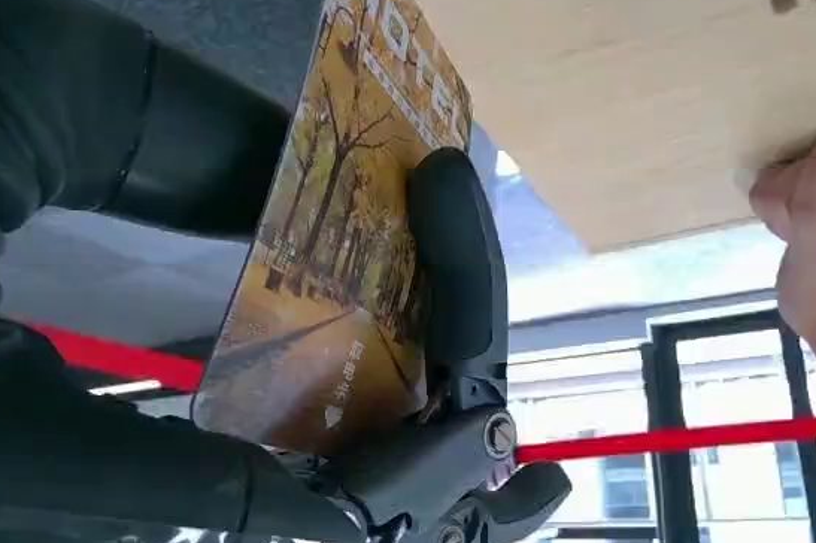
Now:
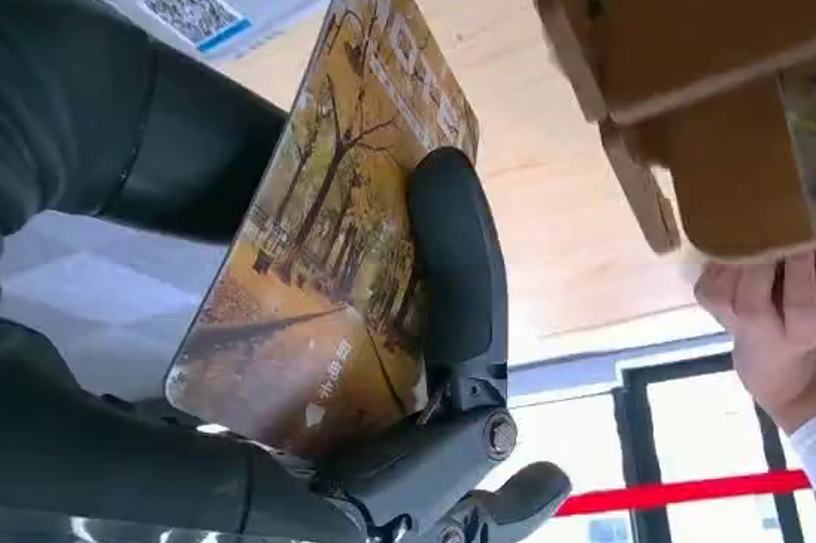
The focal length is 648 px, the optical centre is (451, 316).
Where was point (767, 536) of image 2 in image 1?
[789, 496]
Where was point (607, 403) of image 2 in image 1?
[635, 358]
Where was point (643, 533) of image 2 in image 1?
[664, 491]
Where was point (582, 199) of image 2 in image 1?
[650, 74]
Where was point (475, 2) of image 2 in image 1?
out of view
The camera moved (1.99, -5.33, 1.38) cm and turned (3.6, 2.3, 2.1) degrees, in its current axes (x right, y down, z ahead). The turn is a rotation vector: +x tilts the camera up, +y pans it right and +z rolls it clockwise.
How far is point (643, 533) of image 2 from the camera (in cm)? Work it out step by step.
Same point in image 1: (664, 491)
Lens distortion: small
With the camera's turn undone = (664, 491) rotated by (-3.6, -2.3, -2.1) degrees = (646, 525)
Shift in y = 525 - 533 = -8 px, too small to triangulate
Depth: about 337.1 cm
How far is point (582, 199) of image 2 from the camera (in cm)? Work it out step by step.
Same point in image 1: (650, 74)
Lens distortion: small
With the camera's turn undone = (650, 74) rotated by (-3.6, -2.3, -2.1) degrees = (610, 115)
Shift in y = 115 - 199 = -84 px
Pixels from centre = 115 - 316 = -201 px
Depth = (focal length * move down - pixels from centre * move ahead) / shift = (648 * (-5.33) - (-201) * 1.38) / (-84) = (-3453.84 - (-277.38)) / (-84) = -3176.46 / (-84) = 37.8 cm
